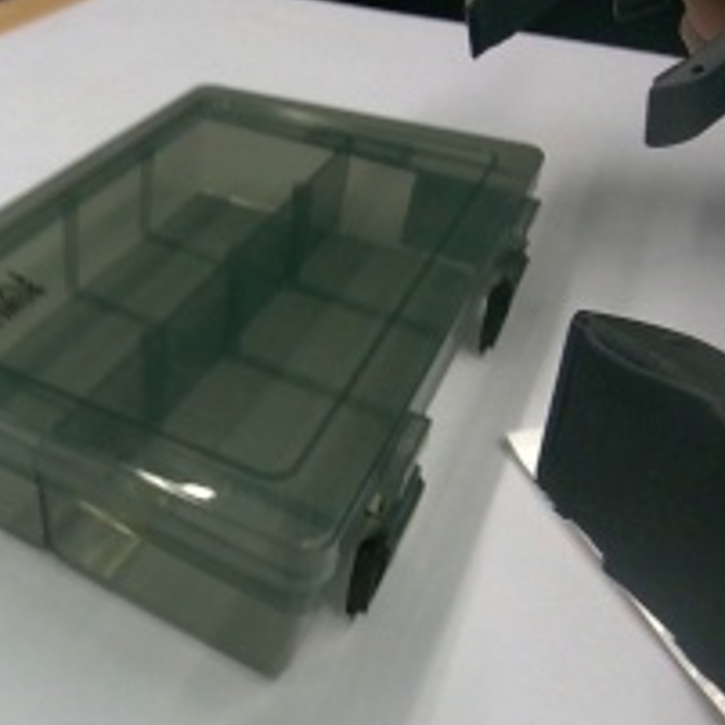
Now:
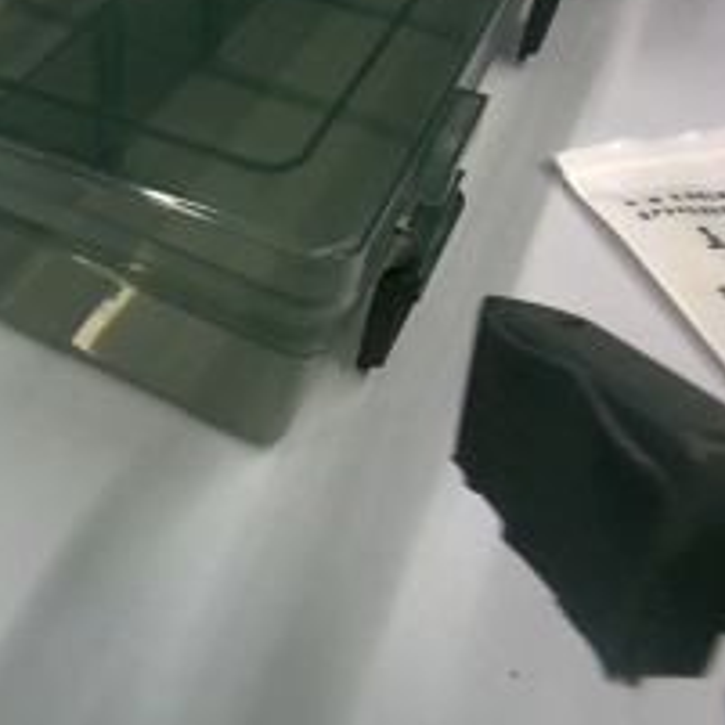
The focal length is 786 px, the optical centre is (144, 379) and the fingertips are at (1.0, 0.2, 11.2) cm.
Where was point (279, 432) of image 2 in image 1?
[282, 667]
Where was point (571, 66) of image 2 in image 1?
[523, 356]
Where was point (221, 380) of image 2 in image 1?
[235, 625]
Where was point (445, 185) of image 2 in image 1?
[402, 481]
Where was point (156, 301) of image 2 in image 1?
[182, 562]
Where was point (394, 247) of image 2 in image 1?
[367, 526]
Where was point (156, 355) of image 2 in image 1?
[185, 601]
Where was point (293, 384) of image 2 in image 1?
[290, 634]
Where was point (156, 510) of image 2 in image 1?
out of view
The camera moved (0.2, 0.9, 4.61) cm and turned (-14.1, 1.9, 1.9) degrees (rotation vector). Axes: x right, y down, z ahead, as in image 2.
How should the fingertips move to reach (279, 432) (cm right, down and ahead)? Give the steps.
Match in image 1: (282, 667)
Lens distortion: small
Without the rotation = (282, 667) rotated by (14.1, -1.9, -1.9) degrees = (254, 457)
Shift in x = 254 - 279 = -25 px
Pixels from centre = 254 - 144 = 110 px
Depth = (focal length · move right - pixels from centre · move ahead) / shift = (786 · 0.2 - 110 · 4.61) / (-25) = (157.2 - 507.1) / (-25) = -349.9 / (-25) = 14.0 cm
Right of the camera = (x - centre x) · depth / focal length = (279 - 144) · 14.0 / 786 = 2.4 cm
Down from the camera = (y - centre y) · depth / focal length = (432 - 379) · 14.0 / 786 = 0.9 cm
Offset = (right, down, depth) - fingertips = (2.4, 0.9, 14.0) - (1.0, 0.2, 11.2) = (1.4, 0.7, 2.8) cm
Is that point where the fingertips would close? no
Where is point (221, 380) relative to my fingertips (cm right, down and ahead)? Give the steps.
Match in image 1: (235, 625)
Lens distortion: small
Without the rotation = (235, 625) rotated by (14.1, -1.9, -1.9) degrees = (210, 421)
Shift in y = 421 - 380 = 41 px
Pixels from centre = 421 - 379 = 42 px
Depth = (focal length · move down - pixels from centre · move ahead) / shift = (786 · 0.9 - 42 · 4.61) / 41 = (707.4 - 193.62) / 41 = 513.78 / 41 = 12.5 cm
Right of the camera = (x - centre x) · depth / focal length = (221 - 144) · 12.5 / 786 = 1.2 cm
Down from the camera = (y - centre y) · depth / focal length = (380 - 379) · 12.5 / 786 = 0.0 cm
Offset = (right, down, depth) - fingertips = (1.2, 0.0, 12.5) - (1.0, 0.2, 11.2) = (0.2, -0.2, 1.3) cm
Is that point where the fingertips would close? maybe
